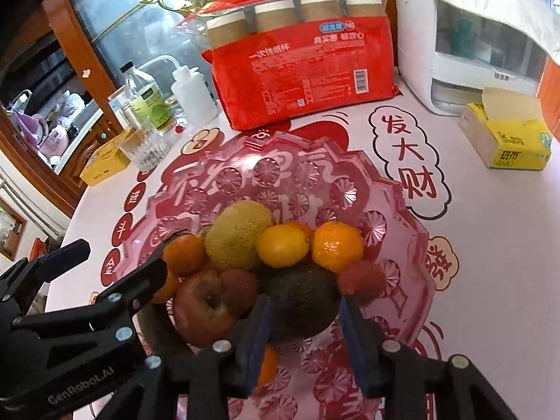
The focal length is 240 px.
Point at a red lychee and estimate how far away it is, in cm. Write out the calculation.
Pixel: (361, 280)
Opposite edges: (350, 264), (373, 300)
Size in pixels = √((373 − 350)² + (300 − 264)²) = 43 px
Physical size ≈ 2.9 cm
Depth = focal length × physical size ÷ size in pixels = 240 × 2.9 ÷ 43 = 16.2 cm
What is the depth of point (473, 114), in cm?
23.8
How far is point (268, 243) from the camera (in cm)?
16.3
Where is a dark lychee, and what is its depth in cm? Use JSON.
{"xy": [238, 287], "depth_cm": 15.8}
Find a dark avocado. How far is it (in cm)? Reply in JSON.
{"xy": [300, 294], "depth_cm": 15.5}
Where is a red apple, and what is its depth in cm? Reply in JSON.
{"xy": [203, 305], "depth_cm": 16.1}
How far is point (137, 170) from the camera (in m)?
0.38
